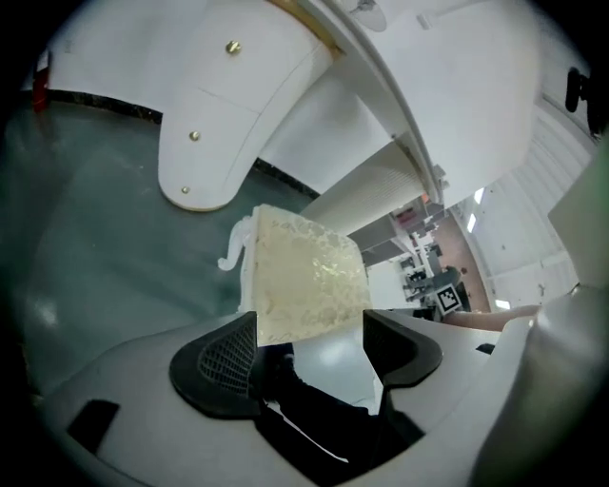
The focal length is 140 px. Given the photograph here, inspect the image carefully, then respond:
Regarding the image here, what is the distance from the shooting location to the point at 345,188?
632 mm

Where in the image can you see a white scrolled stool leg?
[236, 250]

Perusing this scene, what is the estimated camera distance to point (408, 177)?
0.472 m

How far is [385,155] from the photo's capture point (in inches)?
18.95

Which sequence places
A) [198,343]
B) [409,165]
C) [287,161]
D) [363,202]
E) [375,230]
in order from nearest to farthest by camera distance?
[198,343]
[409,165]
[363,202]
[287,161]
[375,230]

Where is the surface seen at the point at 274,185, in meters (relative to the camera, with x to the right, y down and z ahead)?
(-0.219, -0.393, 0.907)

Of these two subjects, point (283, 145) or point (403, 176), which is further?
point (283, 145)

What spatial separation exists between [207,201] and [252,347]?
20.08 inches

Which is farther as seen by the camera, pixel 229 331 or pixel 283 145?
pixel 283 145

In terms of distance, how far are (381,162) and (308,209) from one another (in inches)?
17.53

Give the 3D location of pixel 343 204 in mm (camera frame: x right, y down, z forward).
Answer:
(172, -187, 650)

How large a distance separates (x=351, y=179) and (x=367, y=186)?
88mm

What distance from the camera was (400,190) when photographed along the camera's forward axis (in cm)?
51.7

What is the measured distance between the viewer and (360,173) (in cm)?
58.0

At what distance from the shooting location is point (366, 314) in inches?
3.16

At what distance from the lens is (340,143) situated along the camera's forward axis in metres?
0.773

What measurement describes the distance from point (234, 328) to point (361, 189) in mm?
657

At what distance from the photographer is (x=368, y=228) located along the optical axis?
125.9 cm
